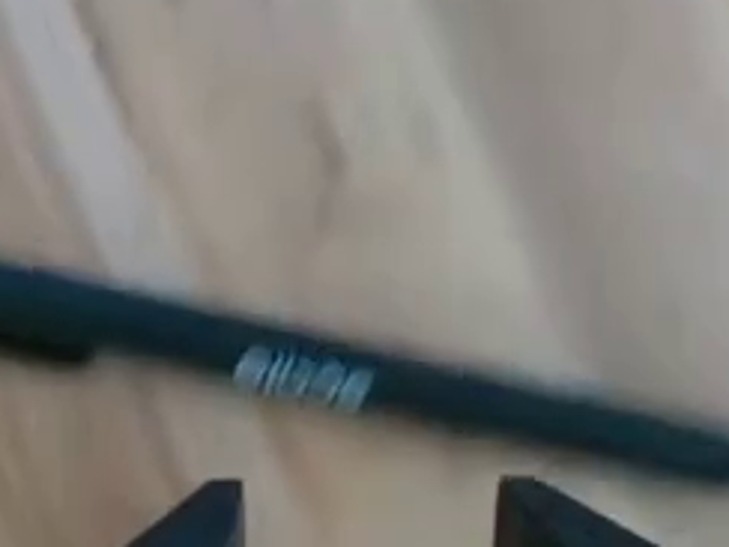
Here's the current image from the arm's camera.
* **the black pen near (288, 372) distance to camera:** 14 centimeters
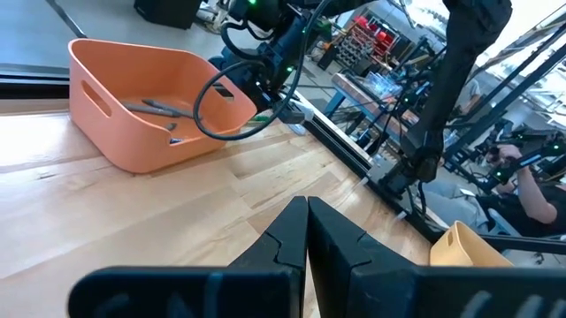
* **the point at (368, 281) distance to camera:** 5 centimeters
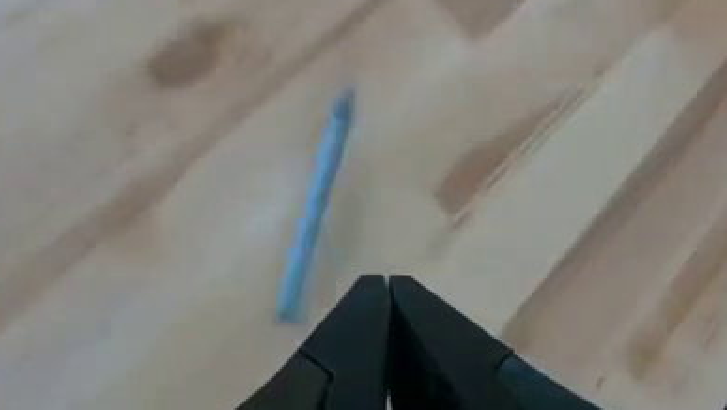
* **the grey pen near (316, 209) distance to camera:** 22 centimeters
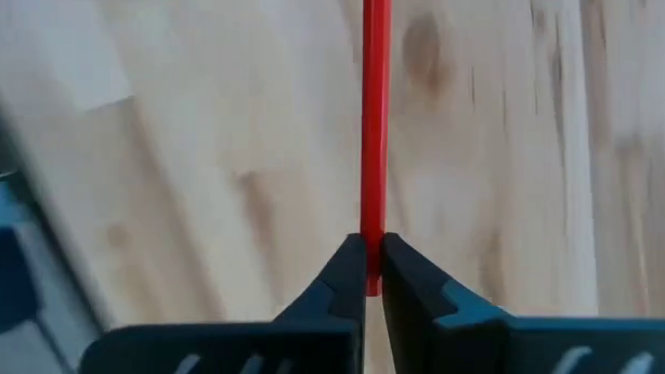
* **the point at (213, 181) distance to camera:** 19 centimeters
